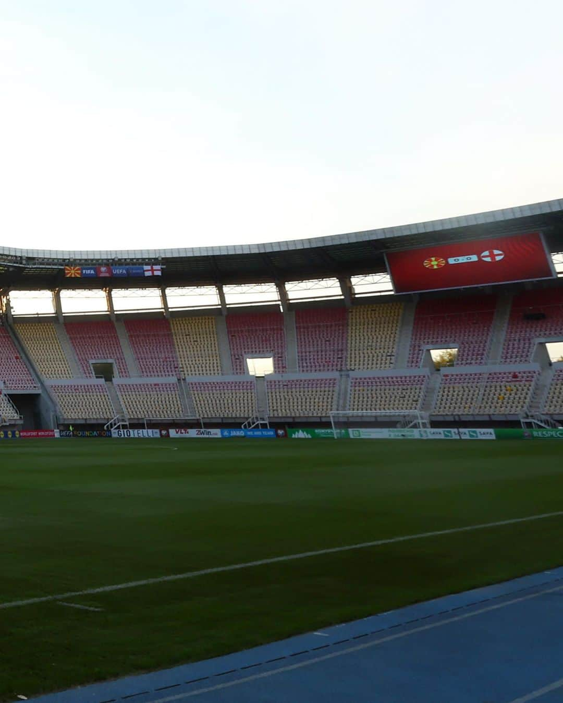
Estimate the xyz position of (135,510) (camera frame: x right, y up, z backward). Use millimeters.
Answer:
(-3501, -3814, -17984)

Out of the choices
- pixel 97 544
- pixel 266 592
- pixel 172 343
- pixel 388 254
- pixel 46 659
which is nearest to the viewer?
pixel 46 659

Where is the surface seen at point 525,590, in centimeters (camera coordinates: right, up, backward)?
(308, -302, -945)

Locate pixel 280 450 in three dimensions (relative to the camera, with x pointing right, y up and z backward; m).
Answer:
(-0.08, -5.82, -44.06)

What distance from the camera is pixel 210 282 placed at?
2977 inches

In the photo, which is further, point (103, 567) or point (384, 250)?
point (384, 250)

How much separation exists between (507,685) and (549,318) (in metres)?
60.8

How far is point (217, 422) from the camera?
71062mm

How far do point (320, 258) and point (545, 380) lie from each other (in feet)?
73.1

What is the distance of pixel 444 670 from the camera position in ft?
21.3

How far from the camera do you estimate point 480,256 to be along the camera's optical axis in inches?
2398

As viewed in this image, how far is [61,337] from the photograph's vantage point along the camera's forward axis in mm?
77000

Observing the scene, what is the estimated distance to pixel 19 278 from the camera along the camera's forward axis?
241ft

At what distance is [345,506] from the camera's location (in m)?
18.2

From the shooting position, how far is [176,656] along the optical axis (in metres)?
6.95

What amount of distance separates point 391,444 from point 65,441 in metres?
28.1

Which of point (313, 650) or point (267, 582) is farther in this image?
point (267, 582)

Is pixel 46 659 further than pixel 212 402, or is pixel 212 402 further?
pixel 212 402

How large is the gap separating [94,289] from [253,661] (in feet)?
242

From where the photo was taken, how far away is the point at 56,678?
252 inches

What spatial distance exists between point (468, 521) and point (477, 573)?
5142 millimetres

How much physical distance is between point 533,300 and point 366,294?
15864 mm

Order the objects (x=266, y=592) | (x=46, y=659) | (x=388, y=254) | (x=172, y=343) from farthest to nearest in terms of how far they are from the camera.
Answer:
(x=172, y=343), (x=388, y=254), (x=266, y=592), (x=46, y=659)
